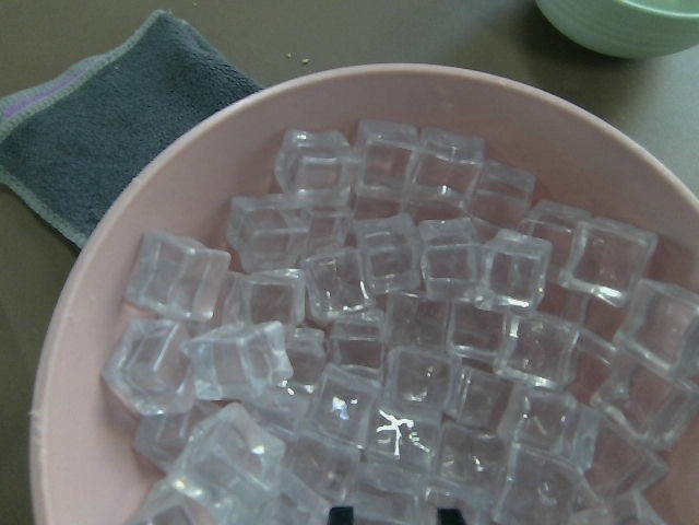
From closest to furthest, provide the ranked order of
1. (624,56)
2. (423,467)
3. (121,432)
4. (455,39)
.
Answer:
1. (121,432)
2. (423,467)
3. (624,56)
4. (455,39)

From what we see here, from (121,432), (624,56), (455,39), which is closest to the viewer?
(121,432)

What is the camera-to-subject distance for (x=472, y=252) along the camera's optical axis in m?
0.183

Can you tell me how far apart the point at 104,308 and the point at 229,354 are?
1.51 inches

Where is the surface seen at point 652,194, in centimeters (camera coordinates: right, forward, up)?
(9.7, 16.2, 2.1)

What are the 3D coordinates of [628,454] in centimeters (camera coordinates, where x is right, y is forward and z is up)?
(8.9, 16.1, -6.2)

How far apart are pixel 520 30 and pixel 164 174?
250 millimetres

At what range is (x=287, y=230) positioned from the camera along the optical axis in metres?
0.183

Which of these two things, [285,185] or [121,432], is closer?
[121,432]

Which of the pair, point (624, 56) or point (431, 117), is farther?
point (624, 56)

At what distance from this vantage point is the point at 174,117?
26.2 centimetres

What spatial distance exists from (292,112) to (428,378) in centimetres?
10.5

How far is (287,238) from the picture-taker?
0.183 meters

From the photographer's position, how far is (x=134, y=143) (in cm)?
25.5

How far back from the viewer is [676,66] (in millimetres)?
303

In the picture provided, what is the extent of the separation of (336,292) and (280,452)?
5.9 cm

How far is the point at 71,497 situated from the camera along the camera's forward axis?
0.404ft

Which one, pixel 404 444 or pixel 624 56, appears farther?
pixel 624 56

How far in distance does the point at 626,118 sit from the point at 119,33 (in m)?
0.296

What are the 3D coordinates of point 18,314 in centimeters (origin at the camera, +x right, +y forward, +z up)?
(-15.2, 23.0, -2.4)

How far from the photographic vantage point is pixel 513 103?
17.0 cm

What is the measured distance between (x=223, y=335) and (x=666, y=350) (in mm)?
137

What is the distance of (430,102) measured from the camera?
0.577 ft
